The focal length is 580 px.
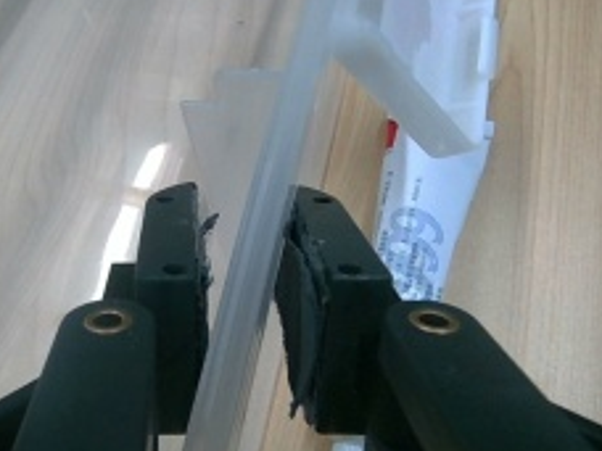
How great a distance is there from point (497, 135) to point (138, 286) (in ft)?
0.551

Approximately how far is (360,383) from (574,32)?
204 mm

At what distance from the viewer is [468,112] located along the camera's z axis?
167 millimetres

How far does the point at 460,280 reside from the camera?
0.612ft

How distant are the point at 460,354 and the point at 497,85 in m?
0.175

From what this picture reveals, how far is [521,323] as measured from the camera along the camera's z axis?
0.590 ft

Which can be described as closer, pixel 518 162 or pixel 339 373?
pixel 339 373

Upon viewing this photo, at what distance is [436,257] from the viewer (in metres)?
0.170

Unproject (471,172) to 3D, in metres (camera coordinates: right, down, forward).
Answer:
(0.053, -0.017, 0.197)

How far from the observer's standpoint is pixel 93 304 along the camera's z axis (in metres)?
0.075

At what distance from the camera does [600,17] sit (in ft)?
0.798

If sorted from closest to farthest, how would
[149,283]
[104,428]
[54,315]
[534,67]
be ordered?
1. [104,428]
2. [149,283]
3. [54,315]
4. [534,67]

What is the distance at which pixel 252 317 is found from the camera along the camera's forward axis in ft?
0.302

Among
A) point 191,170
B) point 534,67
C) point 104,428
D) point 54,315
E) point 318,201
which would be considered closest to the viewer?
point 104,428

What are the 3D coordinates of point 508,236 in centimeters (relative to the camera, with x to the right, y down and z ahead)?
(6.4, 0.4, 19.5)

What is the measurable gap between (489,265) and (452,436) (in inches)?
5.38

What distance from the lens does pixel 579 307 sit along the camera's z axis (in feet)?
0.599

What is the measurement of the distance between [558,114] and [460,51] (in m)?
0.068

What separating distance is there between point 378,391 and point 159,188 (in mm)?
141

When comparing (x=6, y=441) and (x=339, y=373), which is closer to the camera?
(x=6, y=441)

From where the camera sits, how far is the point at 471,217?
0.198 metres

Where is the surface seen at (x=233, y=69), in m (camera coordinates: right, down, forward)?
(-0.028, -0.062, 0.230)
